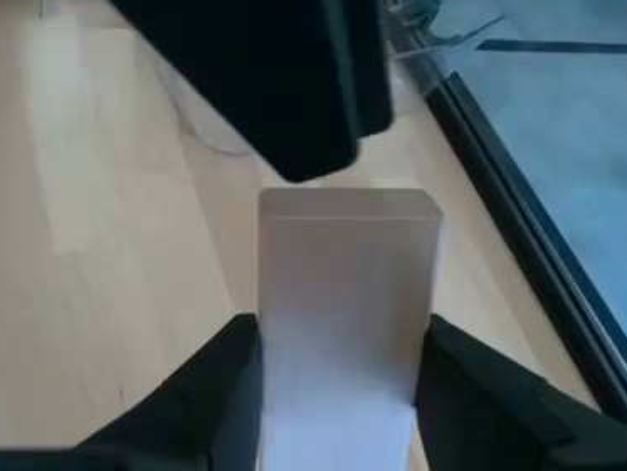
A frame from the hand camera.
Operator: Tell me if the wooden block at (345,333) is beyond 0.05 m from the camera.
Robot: Yes
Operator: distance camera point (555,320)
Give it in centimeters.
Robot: 43 cm
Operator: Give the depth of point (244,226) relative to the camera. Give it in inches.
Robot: 14 in
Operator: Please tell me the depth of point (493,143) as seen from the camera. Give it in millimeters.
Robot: 500 mm
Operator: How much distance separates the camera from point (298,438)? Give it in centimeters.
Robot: 10 cm
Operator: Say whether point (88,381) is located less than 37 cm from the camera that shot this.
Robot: Yes
